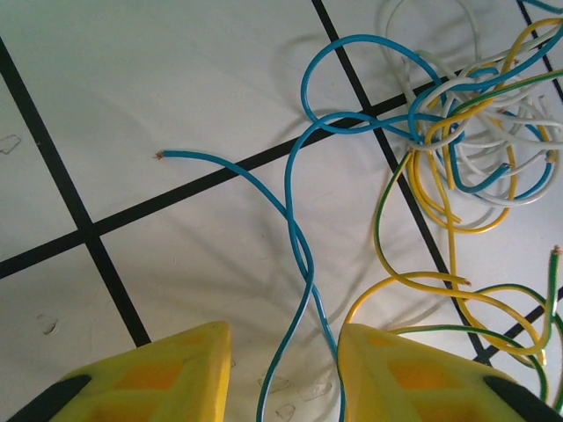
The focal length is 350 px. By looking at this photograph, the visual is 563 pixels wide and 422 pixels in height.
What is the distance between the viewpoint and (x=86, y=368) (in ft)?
0.219

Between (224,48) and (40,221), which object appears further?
(224,48)

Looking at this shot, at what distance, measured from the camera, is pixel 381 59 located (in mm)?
130

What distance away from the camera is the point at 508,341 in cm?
12.7

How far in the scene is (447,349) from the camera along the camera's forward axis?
0.409 feet

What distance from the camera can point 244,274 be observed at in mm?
106

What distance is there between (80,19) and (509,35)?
170mm

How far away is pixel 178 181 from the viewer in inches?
4.07

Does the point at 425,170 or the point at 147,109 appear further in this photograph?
the point at 425,170

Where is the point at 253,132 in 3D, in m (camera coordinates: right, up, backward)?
(-0.008, 0.026, -0.112)

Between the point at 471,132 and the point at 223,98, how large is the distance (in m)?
0.100

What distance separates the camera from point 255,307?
4.17 inches

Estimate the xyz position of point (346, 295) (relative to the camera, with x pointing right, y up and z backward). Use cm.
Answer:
(2.2, -2.7, -11.5)

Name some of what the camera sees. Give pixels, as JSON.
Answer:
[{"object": "blue cable", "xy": [299, 237]}]

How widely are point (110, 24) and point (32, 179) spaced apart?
2.01 inches

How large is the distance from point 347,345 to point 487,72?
127 millimetres

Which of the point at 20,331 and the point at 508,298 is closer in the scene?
the point at 20,331

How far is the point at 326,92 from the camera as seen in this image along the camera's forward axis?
0.122 metres
